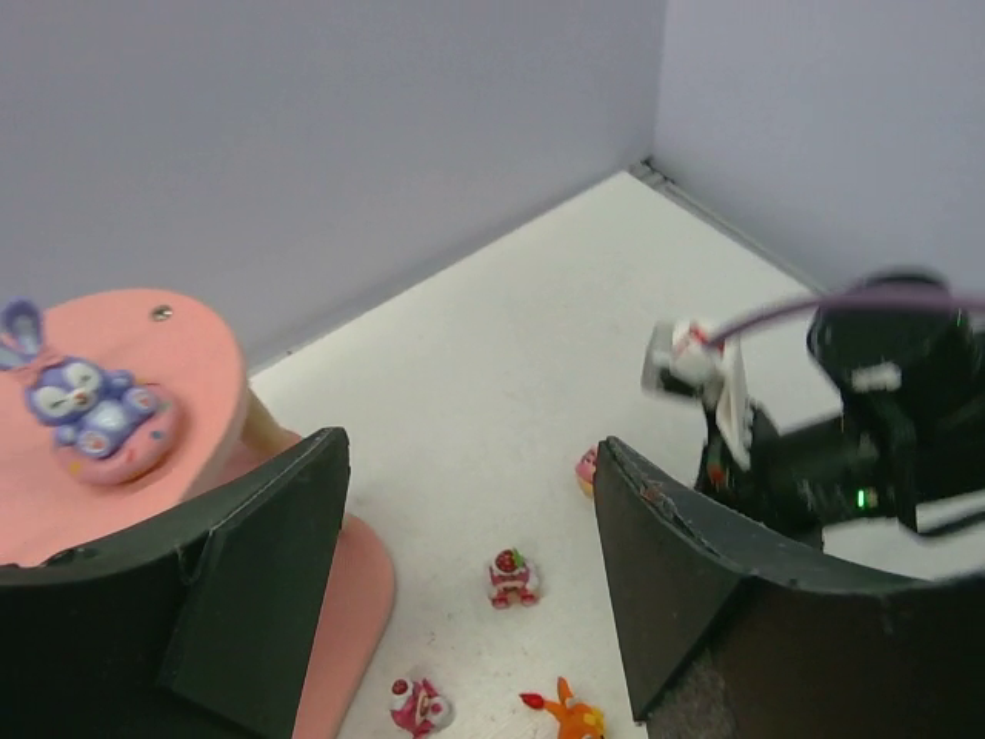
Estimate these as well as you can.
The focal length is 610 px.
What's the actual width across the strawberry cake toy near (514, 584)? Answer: 4.7 centimetres
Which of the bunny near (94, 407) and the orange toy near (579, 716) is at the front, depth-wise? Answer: the bunny
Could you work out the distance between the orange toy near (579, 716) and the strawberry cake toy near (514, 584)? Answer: 12.2 centimetres
